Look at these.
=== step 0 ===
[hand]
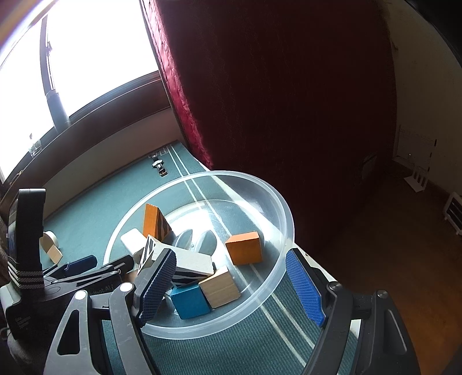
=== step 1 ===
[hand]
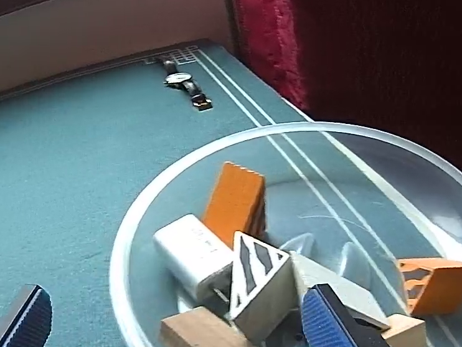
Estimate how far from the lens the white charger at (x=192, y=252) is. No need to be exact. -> Approx. 21 cm.
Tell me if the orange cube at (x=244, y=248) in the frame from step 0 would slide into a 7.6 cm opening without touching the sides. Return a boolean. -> True
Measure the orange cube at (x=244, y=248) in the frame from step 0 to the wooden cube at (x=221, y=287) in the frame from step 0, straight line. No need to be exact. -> Approx. 4 cm.
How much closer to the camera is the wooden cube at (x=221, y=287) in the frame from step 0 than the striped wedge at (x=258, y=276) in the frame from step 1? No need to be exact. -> 3 cm.
